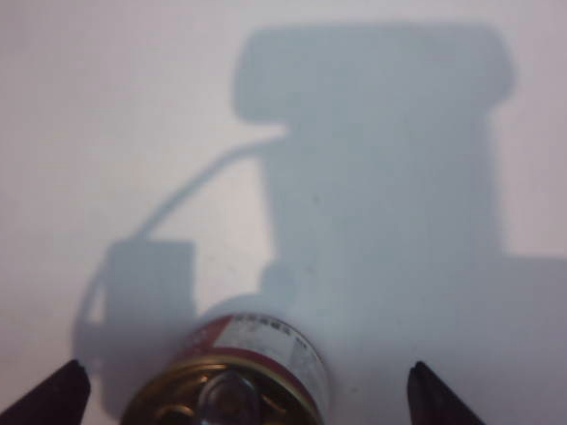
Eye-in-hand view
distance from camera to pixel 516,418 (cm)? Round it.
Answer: 14 cm.
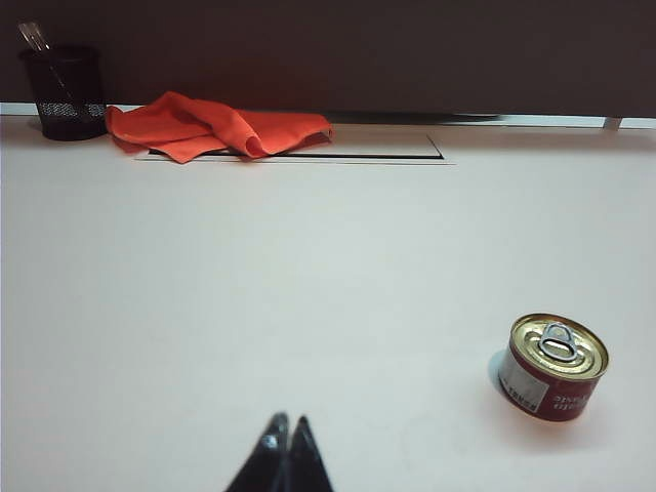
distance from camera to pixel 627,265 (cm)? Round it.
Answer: 42 cm.
